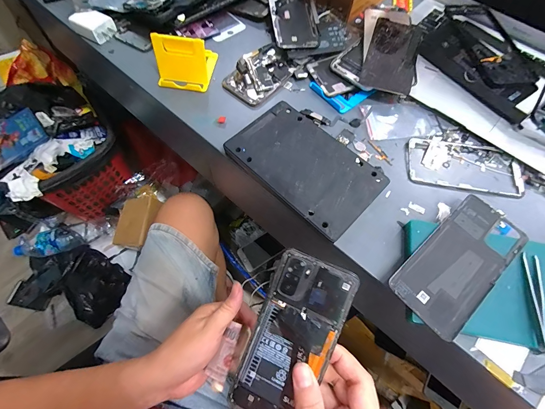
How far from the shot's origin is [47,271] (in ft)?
3.184

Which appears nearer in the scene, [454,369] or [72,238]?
[454,369]

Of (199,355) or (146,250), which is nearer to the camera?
(199,355)

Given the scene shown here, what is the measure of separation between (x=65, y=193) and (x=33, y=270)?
1.241ft

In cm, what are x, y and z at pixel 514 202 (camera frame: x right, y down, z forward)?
(29.4, -0.2, 33.9)

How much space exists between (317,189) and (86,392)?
346 mm

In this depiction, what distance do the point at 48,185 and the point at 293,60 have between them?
72.5 cm

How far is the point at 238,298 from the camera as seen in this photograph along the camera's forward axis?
350mm

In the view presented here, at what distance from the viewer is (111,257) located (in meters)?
0.999

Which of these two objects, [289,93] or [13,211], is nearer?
[289,93]

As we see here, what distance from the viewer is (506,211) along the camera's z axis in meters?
0.332

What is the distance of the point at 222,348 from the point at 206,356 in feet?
0.075

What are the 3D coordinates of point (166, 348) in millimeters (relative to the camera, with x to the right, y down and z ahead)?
(-124, 168, 327)

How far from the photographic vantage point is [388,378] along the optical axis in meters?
0.842

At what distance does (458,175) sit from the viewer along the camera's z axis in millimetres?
352

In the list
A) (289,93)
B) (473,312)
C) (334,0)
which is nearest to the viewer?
(473,312)

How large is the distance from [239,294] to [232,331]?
0.146ft

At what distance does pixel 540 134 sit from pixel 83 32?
66.7 centimetres

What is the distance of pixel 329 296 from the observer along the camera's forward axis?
0.830ft

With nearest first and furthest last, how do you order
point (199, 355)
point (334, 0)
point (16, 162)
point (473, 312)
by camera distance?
point (473, 312), point (199, 355), point (334, 0), point (16, 162)

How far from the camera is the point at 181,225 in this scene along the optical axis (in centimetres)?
55.7

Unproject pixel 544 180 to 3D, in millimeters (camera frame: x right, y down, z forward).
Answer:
(338, -30, 347)

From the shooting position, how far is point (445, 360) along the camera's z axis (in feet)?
2.448
